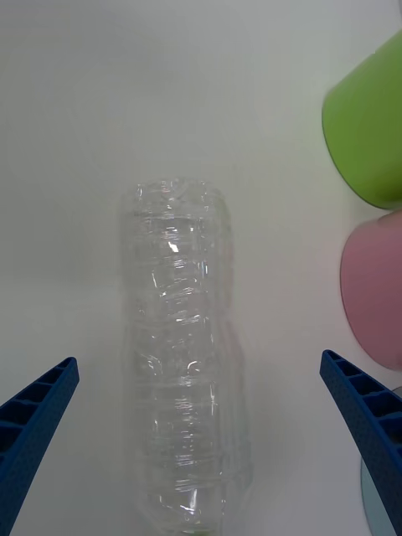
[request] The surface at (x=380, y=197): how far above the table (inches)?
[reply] 0.6 inches
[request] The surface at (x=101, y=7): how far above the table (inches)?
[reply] 0.0 inches
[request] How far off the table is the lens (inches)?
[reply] 7.9 inches
